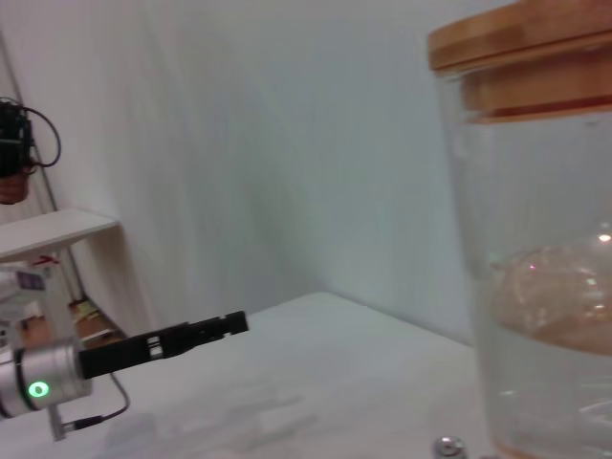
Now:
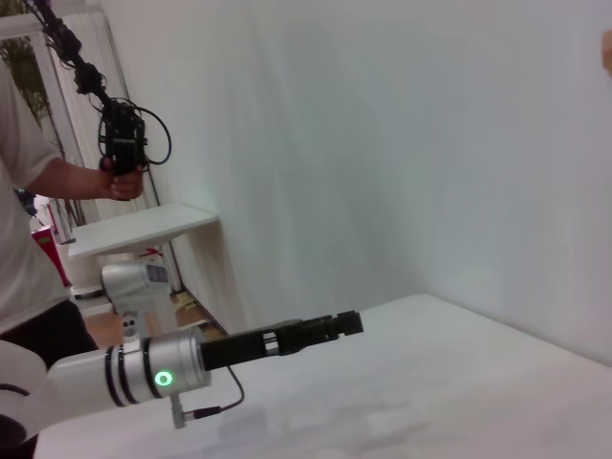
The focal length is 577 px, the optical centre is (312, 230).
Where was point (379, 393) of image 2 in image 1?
[270, 391]
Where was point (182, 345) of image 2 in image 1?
[58, 354]
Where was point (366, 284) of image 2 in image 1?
[267, 285]
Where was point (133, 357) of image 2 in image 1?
[4, 368]
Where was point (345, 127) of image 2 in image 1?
[241, 130]
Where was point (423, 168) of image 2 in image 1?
[314, 171]
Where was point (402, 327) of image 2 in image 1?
[296, 325]
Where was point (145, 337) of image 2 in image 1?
[18, 347]
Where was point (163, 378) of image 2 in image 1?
[37, 389]
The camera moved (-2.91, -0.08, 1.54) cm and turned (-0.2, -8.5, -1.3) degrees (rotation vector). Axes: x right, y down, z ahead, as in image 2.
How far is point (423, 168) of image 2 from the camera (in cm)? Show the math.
Match in image 1: (314, 171)
Lens distortion: small
With the camera's turn undone = (314, 171) rotated by (0.2, 8.5, 1.3) degrees = (402, 169)
Disparity in x = 402 - 423 = -21 px
Pixels from centre = 402 - 312 = 90 px
Depth = (focal length * move right - pixels from centre * move ahead) / disparity = (577 * (-2.91) - 90 * 1.54) / (-21) = (-1679.07 - 138.6) / (-21) = -1817.67 / (-21) = 86.6 cm
